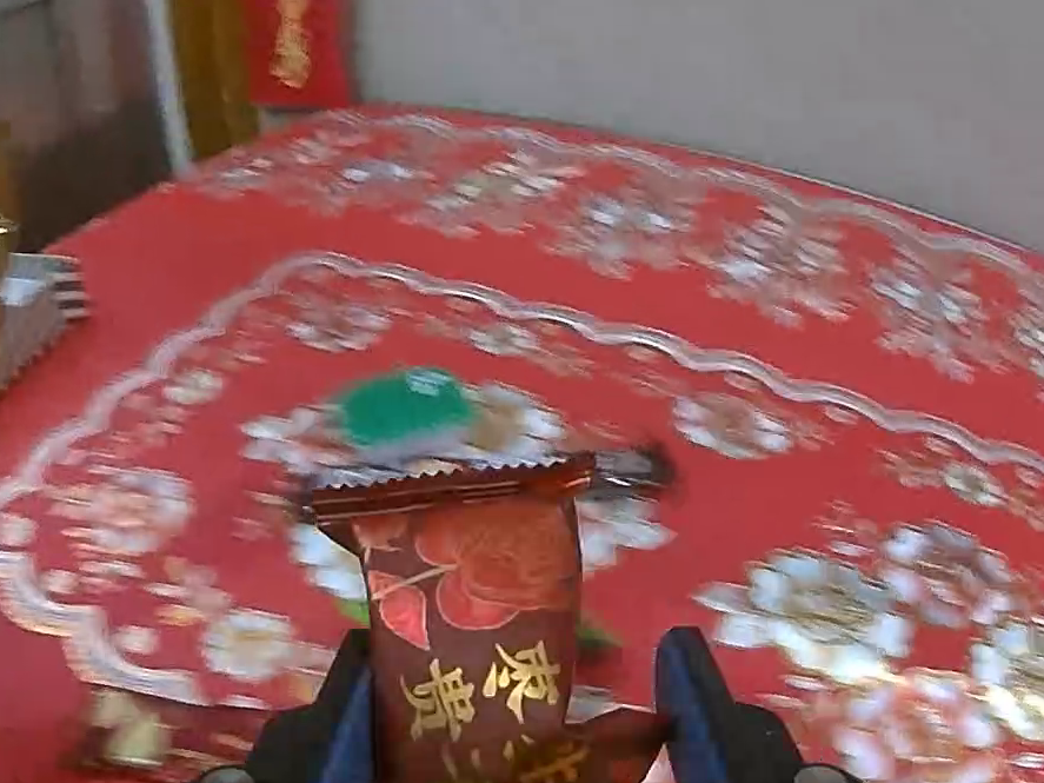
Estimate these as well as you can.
[request] Say how far the green snack packet @ (416,412) is from the red foil packet @ (487,774). Measure in millimeters.
[reply] 208mm
[request] Could a parallel gripper set to 20mm close around the green snack packet @ (416,412)? Yes or no?
[reply] No
[request] How far from the camera would you say the red foil packet @ (487,774) is, in millimeters?
[reply] 95mm
[request] What's the distance to the green snack packet @ (416,412) from the camera position, in millimeters?
[reply] 289mm
